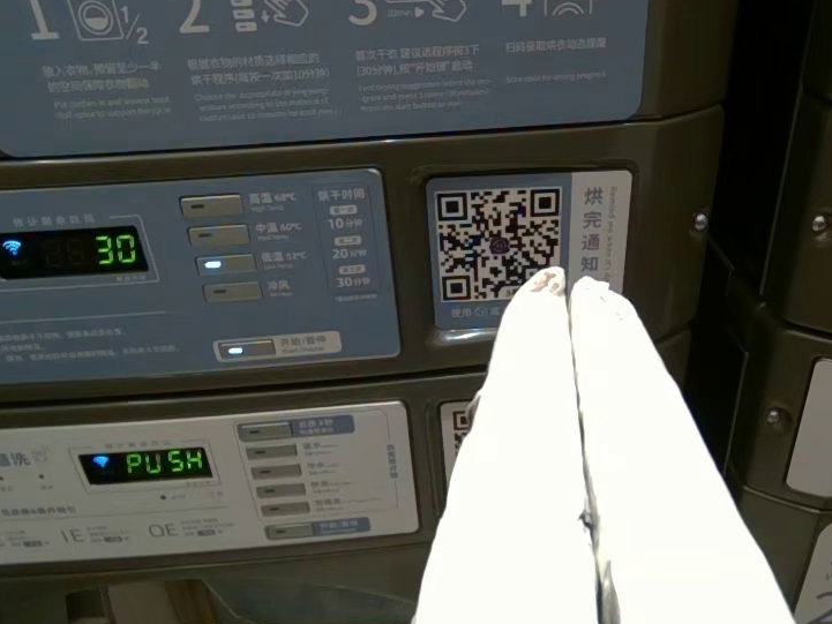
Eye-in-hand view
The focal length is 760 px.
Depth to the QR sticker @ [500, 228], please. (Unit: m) Depth: 0.379 metres.
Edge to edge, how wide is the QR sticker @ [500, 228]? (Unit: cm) Around 6.1 centimetres, I'd say.
